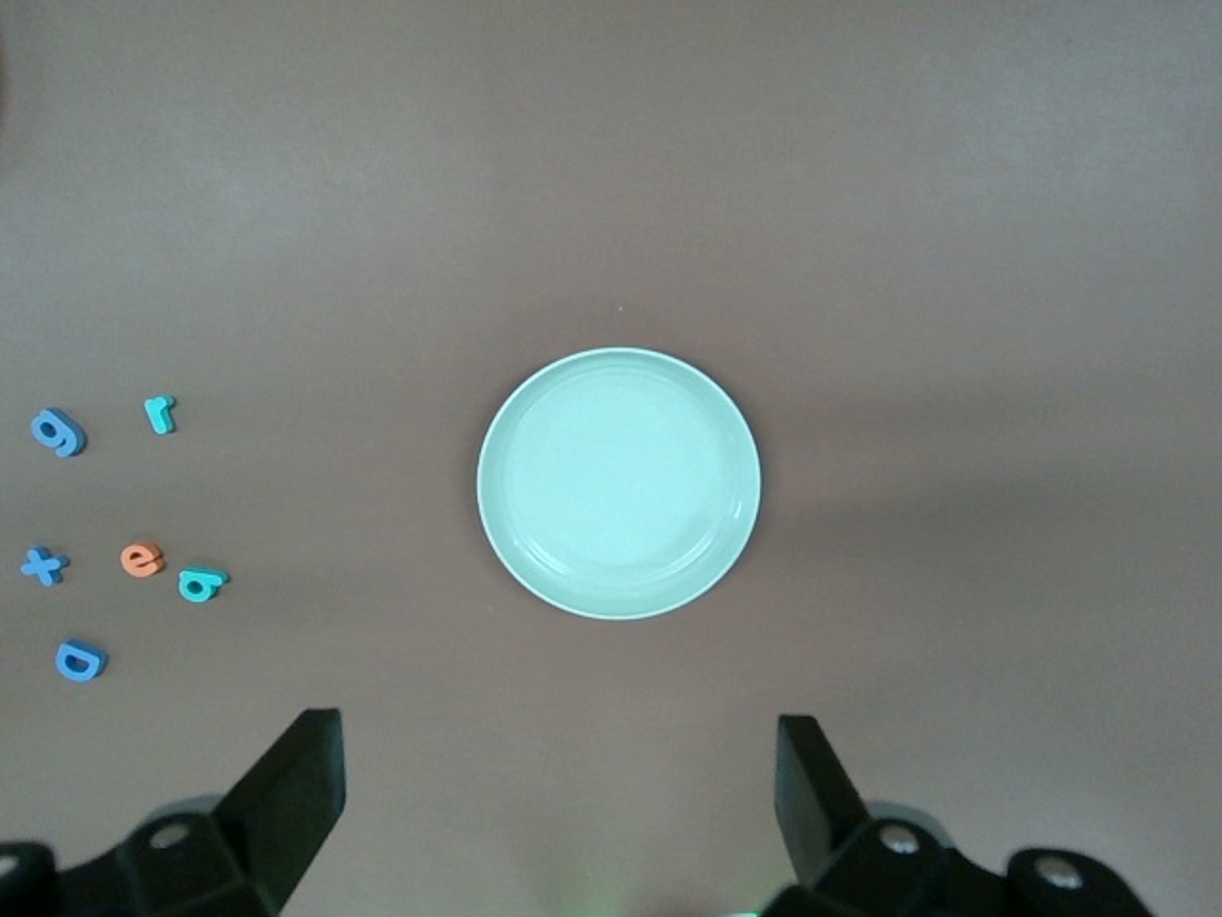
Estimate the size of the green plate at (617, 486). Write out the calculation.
Real size: about 20.1 cm
Edge pixels: (478, 483), (758, 483)
Apparent size = 758 - 478 = 280 px
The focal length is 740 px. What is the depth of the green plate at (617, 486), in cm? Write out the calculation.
Depth = focal length * real size / apparent size = 740 * 20.1 / 280 = 53.1 cm
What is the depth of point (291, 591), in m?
0.563
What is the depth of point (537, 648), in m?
0.577
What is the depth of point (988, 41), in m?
0.467
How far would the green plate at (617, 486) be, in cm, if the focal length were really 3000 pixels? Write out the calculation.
Depth = focal length * real size / apparent size = 3000 * 20.1 / 280 = 215.4 cm
